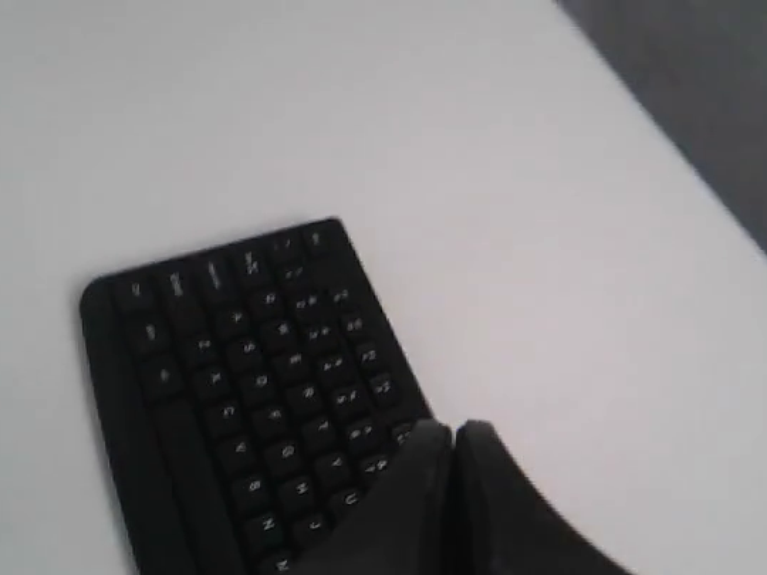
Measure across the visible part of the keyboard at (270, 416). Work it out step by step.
Real size ~ 14.8 cm
Edge pixels: (110, 463), (413, 376)
Size in pixels = sqrt((413 - 110)**2 + (463 - 376)**2) = 315 px
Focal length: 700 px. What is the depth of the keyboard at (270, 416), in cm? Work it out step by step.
Depth = focal length * real size / size in pixels = 700 * 14.8 / 315 = 32.9 cm
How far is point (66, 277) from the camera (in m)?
0.37
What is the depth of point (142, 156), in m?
0.41
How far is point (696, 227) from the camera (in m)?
0.50
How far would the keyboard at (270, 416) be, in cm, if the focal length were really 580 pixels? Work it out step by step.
Depth = focal length * real size / size in pixels = 580 * 14.8 / 315 = 27.3 cm
